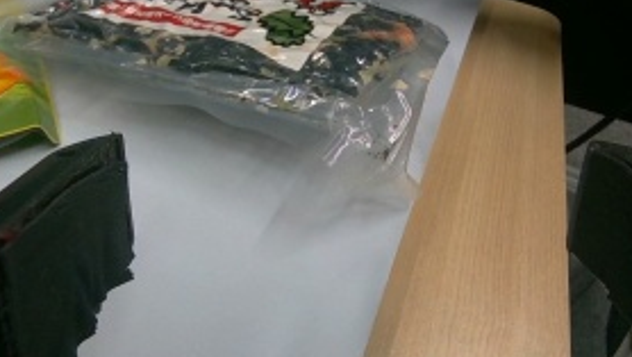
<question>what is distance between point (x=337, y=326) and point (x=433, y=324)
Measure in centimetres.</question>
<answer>4.7</answer>
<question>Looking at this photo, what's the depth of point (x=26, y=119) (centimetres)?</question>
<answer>19.1</answer>
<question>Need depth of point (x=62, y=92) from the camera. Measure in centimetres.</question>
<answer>22.9</answer>
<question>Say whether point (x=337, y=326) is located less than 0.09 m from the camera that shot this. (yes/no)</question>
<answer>No.</answer>
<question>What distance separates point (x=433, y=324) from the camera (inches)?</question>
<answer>7.7</answer>
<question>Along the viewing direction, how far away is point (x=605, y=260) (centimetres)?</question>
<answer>8.5</answer>
